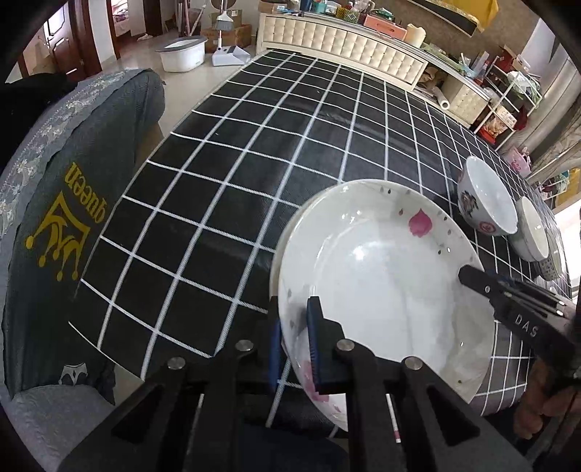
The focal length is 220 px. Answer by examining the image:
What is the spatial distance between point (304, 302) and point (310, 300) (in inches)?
0.44

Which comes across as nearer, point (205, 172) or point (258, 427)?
point (258, 427)

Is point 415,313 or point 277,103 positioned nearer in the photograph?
point 415,313

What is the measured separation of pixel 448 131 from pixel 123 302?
21.86 inches

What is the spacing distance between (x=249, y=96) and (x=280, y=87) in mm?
56

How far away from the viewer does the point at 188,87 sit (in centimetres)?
93.0

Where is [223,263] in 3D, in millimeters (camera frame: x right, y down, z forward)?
(-55, 15, 165)

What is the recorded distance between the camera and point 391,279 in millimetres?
158

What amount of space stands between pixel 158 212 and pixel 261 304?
0.122 metres

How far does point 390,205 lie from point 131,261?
0.220m

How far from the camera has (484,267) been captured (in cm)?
20.8

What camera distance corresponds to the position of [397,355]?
0.132 metres

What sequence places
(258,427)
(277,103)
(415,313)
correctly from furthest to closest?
(277,103) > (415,313) > (258,427)

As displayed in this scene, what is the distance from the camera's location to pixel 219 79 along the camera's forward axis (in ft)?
3.224

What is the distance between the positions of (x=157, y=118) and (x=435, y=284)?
0.624m

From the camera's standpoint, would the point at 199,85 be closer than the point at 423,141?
No

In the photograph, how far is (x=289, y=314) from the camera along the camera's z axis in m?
0.106

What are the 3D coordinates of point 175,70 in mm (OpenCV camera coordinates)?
(-779, -1134, 972)

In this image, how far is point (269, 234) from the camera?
181mm

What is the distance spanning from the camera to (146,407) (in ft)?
0.140

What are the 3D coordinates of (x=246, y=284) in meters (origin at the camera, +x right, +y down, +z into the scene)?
(-0.035, 0.030, 0.162)

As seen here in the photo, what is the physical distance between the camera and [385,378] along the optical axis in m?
0.062

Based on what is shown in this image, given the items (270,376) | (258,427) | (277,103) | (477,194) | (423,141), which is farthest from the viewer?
(423,141)
